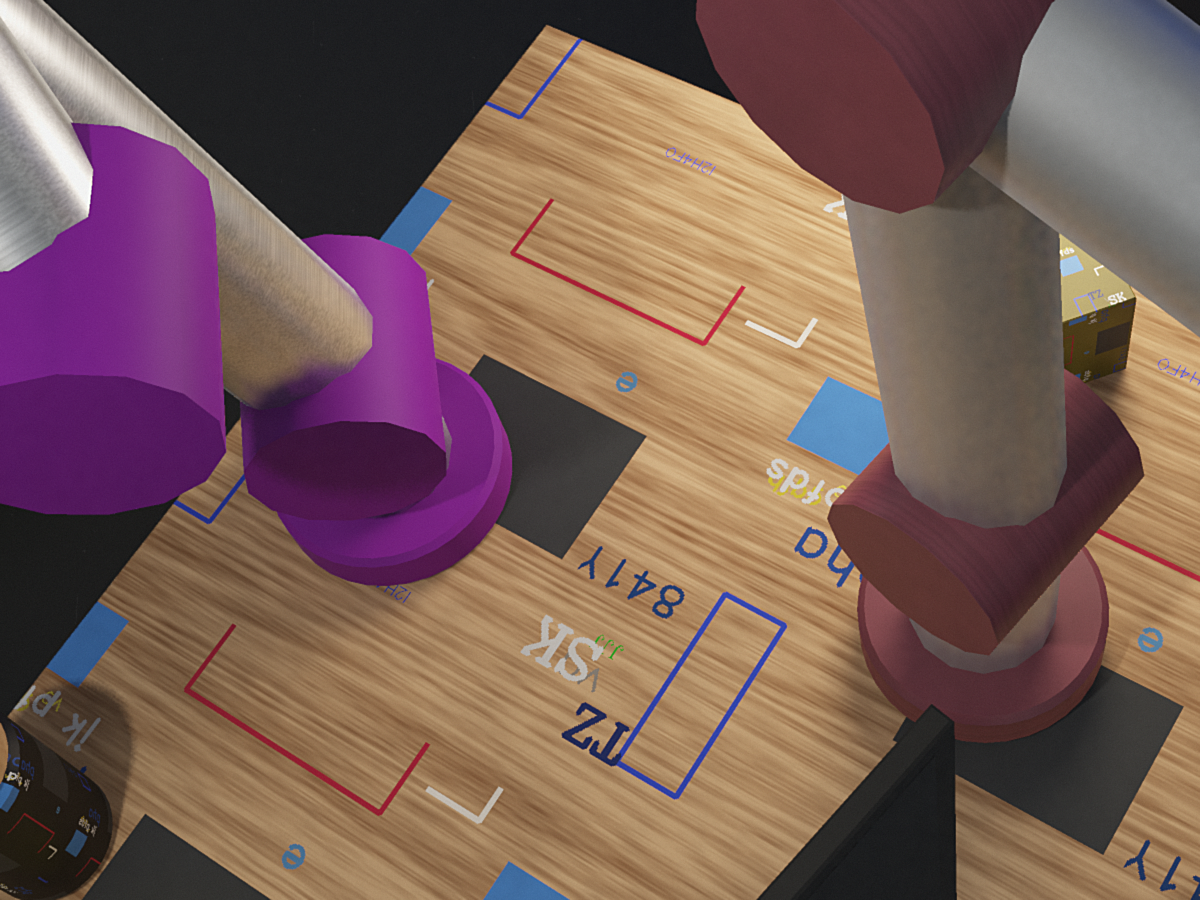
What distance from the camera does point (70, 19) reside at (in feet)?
8.509

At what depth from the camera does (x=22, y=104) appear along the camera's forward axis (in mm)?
702

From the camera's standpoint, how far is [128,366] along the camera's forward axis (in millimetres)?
683

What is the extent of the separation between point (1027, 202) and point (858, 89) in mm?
77

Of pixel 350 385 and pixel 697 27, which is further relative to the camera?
pixel 697 27

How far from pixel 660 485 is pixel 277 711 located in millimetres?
258

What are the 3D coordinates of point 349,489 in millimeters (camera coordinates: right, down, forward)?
(-136, 21, 1007)

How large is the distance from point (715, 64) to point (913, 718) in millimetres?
485

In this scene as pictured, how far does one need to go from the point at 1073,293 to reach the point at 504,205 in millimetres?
383

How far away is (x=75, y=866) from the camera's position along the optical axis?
40.07 inches

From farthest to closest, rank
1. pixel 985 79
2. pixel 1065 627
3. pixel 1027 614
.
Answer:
pixel 1065 627
pixel 1027 614
pixel 985 79

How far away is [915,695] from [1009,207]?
39.9cm

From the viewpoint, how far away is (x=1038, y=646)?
967 millimetres

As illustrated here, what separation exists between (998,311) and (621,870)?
1.429ft

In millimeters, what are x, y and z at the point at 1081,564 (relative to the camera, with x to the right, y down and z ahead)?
(257, 61, 990)

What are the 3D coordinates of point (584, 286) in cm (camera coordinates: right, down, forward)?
(-1.0, -10.3, 117.0)

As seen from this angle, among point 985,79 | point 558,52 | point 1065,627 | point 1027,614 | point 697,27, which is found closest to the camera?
point 985,79

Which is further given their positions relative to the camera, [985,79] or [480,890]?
[480,890]

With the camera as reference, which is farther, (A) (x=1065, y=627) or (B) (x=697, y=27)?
(B) (x=697, y=27)

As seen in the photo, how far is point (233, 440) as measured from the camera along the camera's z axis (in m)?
1.162

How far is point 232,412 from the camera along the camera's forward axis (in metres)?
2.240

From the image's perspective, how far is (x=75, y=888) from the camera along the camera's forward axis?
1033 mm

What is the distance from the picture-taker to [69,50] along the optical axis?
771 millimetres
